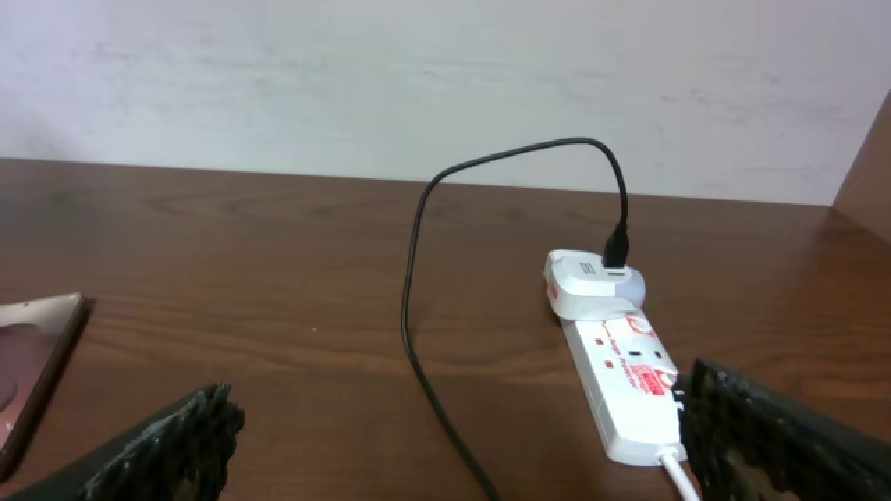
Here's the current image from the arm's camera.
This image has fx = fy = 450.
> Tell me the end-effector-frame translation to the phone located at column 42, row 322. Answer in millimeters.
Left by 295 millimeters, down by 115 millimeters, forward by 203 millimeters.
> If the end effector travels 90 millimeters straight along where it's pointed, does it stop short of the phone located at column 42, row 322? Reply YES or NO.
YES.
